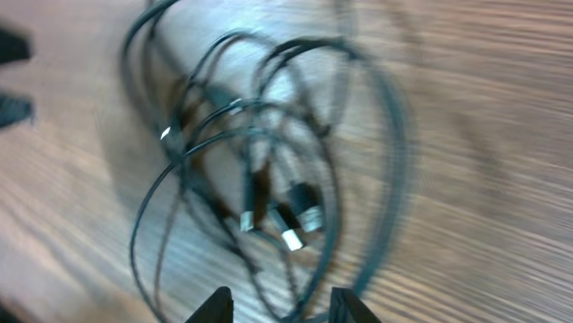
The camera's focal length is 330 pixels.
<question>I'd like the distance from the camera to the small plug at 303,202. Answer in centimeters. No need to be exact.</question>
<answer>about 20 centimeters</answer>
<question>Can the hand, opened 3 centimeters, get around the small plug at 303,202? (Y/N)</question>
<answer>Y</answer>
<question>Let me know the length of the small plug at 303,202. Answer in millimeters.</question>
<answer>about 31 millimeters</answer>
